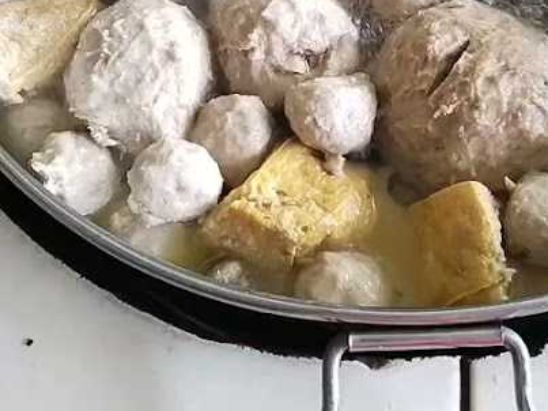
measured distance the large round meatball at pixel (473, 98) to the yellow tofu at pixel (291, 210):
8.1 centimetres
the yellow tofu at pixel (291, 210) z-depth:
69.6 centimetres
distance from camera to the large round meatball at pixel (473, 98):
70.5 centimetres
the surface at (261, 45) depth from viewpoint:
72.3 centimetres
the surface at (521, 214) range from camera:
69.3 centimetres
